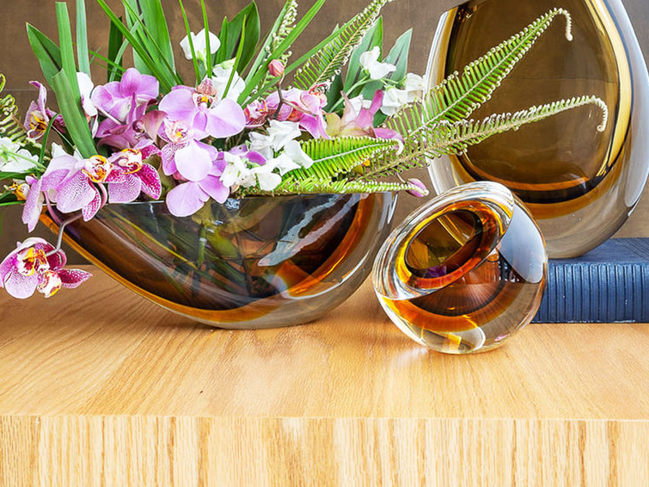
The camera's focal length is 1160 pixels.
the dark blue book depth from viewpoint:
1173 millimetres
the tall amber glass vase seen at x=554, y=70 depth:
1222 millimetres
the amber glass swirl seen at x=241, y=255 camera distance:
1083 millimetres
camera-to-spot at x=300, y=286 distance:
1114 millimetres
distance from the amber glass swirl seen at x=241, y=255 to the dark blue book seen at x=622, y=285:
391 millimetres
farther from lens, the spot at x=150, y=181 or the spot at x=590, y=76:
The spot at x=590, y=76
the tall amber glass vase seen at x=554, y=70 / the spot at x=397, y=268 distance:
308 millimetres
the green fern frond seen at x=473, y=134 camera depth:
1072 millimetres
